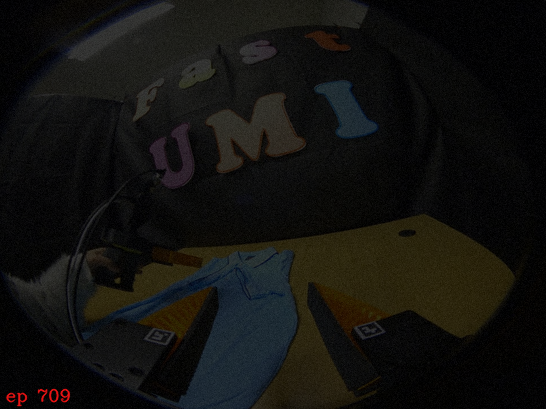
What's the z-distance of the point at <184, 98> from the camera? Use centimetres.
68.1 centimetres

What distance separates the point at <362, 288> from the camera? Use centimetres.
27.6 centimetres

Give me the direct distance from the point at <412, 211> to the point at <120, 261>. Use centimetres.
89.7 centimetres

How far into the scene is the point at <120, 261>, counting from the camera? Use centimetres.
20.7 centimetres

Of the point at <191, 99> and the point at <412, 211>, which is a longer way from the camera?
The point at <191, 99>

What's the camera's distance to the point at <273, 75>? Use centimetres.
60.4 centimetres

